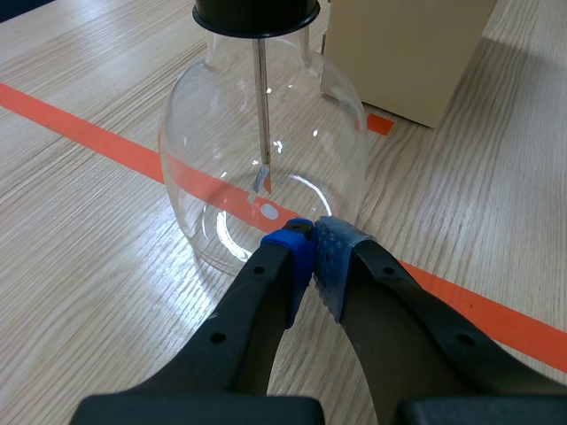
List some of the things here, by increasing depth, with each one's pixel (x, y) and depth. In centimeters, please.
- clear glass jar: [210, 148], 12.6 cm
- beige cardboard box: [407, 58], 23.0 cm

